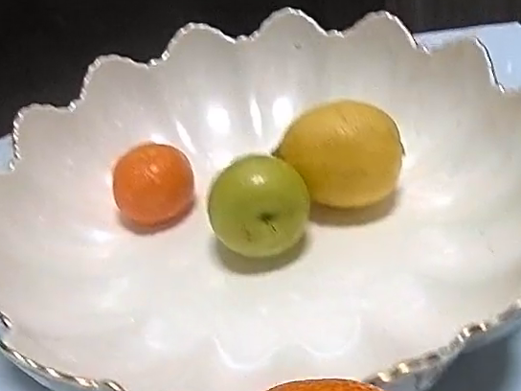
- which direction does the white scalloped bowl at pixel <104, 310> have to move sideways to be centered in the pic?
- right
- is the smaller orange at pixel <152, 175> too wide for a gripper opening of 0.02 m?
- yes
- In screen terms, is the smaller orange at pixel <152, 175> up or down from the white scalloped bowl at pixel <104, 310>?
- up
- To be centred horizontally in the shot, must the smaller orange at pixel <152, 175> move to the right or to the left?
- right
